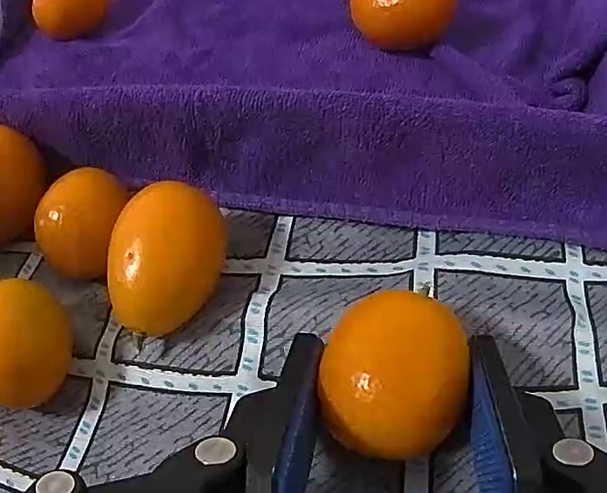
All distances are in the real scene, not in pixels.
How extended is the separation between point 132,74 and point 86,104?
6.9 centimetres

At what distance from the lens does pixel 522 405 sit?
3.40 inches

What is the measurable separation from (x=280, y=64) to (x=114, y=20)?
117 millimetres

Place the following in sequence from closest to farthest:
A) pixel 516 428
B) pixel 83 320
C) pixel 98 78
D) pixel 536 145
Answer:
pixel 516 428
pixel 536 145
pixel 83 320
pixel 98 78

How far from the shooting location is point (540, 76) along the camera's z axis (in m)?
0.175

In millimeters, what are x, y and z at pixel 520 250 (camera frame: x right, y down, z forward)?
(59, 1, 139)

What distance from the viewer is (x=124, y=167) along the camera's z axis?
166mm

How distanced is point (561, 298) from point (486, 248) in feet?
0.082

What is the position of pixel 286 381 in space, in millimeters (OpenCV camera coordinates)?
(-4, 25, 99)

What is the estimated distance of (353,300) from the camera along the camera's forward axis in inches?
5.44

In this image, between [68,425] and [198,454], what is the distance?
0.223 ft

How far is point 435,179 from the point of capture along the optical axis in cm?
13.9

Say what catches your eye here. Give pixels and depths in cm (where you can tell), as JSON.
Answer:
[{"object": "orange", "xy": [394, 379], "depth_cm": 9.8}, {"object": "purple towel", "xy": [298, 74]}]

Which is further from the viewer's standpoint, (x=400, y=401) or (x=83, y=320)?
(x=83, y=320)

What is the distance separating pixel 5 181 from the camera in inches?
6.16

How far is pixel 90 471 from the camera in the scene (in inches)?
4.63

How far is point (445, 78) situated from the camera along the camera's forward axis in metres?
0.184
